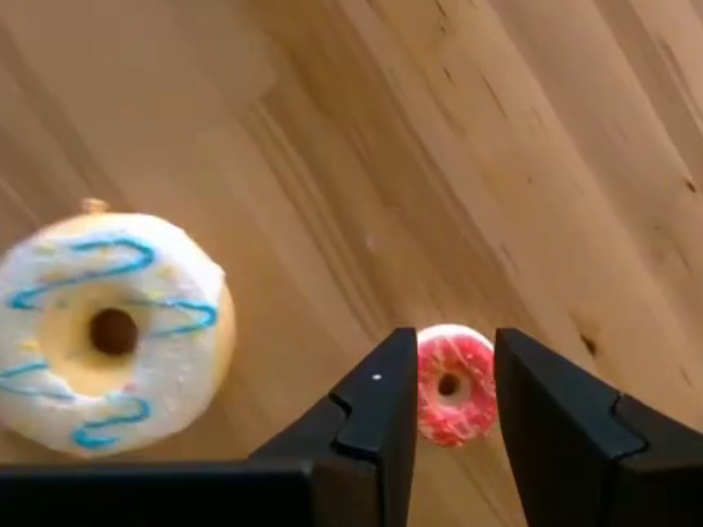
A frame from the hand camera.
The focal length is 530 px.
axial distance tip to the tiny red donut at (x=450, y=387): 8.5 cm
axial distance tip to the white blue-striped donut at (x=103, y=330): 6.6 cm
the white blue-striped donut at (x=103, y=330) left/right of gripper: Left
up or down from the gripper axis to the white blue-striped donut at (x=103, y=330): Down
